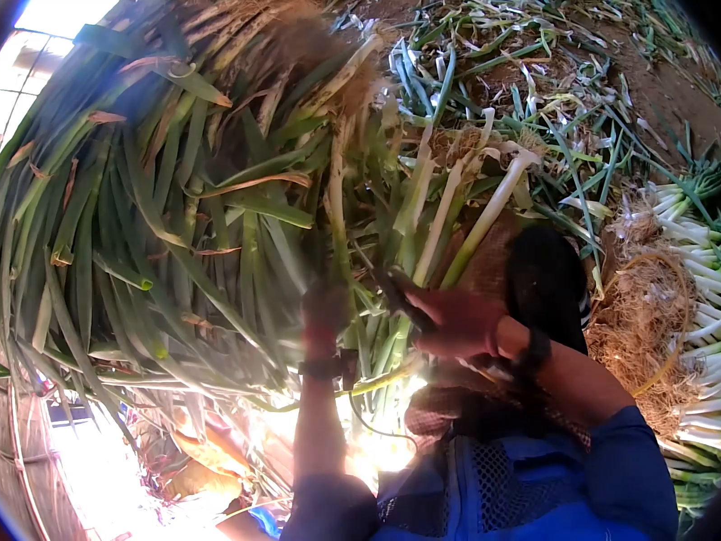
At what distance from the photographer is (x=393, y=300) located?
0.389m

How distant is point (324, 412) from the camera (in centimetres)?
37.0

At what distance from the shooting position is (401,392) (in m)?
0.567

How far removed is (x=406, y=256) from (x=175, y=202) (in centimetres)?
44.0

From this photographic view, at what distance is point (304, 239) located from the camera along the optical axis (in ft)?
1.744

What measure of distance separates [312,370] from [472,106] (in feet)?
3.035

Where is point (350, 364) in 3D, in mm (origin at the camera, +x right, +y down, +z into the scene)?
(-16, 148, 416)

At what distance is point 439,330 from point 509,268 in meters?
0.177

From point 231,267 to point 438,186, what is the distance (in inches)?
17.29

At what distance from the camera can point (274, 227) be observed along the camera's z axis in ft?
1.469

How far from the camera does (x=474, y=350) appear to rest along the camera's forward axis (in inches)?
11.91

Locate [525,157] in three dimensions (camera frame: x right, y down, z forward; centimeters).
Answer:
(32.7, -22.5, 44.3)

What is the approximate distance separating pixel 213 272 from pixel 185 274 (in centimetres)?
8.2

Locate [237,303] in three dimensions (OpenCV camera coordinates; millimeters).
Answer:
(-224, 60, 466)

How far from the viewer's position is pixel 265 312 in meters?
0.455

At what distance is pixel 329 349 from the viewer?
40.7 centimetres

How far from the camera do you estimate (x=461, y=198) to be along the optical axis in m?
0.502

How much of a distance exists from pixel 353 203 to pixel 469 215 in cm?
24.4
